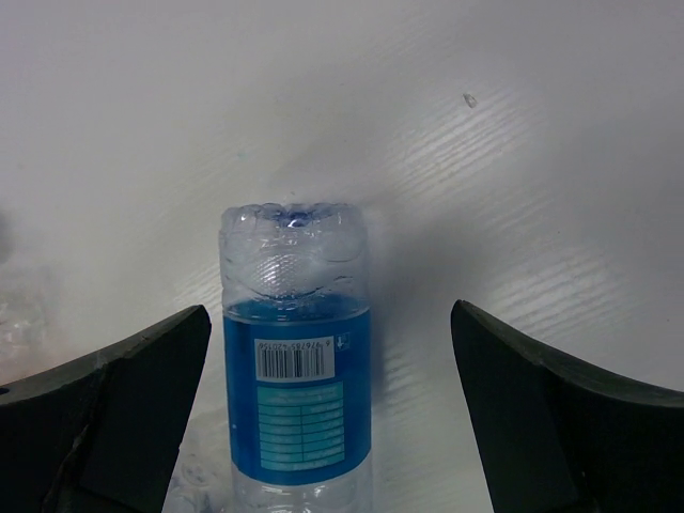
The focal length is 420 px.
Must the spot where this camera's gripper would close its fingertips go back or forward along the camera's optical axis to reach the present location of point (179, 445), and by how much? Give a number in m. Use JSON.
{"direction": "back", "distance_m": 0.027}

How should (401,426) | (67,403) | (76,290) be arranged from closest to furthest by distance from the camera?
1. (67,403)
2. (401,426)
3. (76,290)

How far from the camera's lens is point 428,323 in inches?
8.01

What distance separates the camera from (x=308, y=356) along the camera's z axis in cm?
16.0

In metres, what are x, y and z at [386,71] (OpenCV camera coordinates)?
(0.020, -0.088, 0.197)

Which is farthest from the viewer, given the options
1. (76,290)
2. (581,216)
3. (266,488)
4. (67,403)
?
(76,290)

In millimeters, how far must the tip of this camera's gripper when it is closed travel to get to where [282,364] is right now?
29

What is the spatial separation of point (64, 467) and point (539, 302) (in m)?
0.183

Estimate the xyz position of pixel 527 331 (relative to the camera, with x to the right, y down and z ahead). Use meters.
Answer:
(0.085, 0.033, 0.194)

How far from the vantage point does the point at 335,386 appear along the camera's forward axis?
164 millimetres

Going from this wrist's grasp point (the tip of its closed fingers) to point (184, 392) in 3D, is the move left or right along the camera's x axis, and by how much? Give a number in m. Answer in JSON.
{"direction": "left", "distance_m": 0.043}

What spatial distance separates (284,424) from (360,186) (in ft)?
0.366

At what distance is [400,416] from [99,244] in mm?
189

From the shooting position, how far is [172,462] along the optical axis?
0.387 ft

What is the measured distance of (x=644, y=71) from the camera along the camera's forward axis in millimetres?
176

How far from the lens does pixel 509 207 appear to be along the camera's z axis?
0.192 m

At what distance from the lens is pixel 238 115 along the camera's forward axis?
0.698 feet

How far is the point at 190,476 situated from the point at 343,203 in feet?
0.577

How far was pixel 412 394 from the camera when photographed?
0.683 ft

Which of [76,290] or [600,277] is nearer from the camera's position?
[600,277]

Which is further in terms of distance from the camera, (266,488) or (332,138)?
(332,138)

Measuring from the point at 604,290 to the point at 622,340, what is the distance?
24 millimetres

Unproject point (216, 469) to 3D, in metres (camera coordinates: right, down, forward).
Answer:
(-0.071, 0.117, 0.233)

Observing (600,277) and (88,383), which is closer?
(88,383)

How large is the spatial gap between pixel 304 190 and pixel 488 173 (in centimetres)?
8.8

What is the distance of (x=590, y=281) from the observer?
187mm

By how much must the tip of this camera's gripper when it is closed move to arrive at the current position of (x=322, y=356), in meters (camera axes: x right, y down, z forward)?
(-0.003, 0.018, 0.013)
